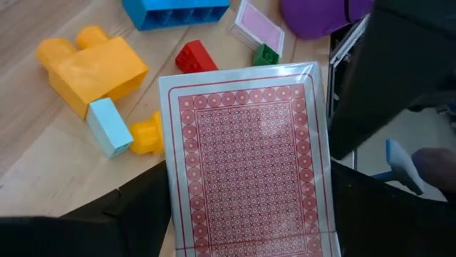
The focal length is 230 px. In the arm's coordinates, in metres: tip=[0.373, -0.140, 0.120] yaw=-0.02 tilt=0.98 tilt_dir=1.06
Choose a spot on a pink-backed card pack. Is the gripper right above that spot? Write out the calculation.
Pink-backed card pack: pixel (244, 118)
Going straight down, the gripper lands at: (250, 170)
Error right in the image ≈ -0.015 m
Error up in the image ≈ 0.017 m
Image right, in the arm's axes = (cos(yaw), sin(yaw)) = (cos(-0.02), sin(-0.02)) = (1.000, -0.020)
Image up, in the arm's axes = (-sin(yaw), cos(yaw)) = (0.020, 1.000)
Move = error right × image right + error up × image up = -0.015 × (1.000, -0.020) + 0.017 × (0.020, 1.000) = (-0.015, 0.017) m
Goal = tip + move = (0.373, -0.140) + (-0.015, 0.017) = (0.358, -0.123) m
Length of the move = √((-0.015)² + 0.017²) = 0.023 m
Lined up (within 0.02 m)? 0.023 ≥ 0.02, so no
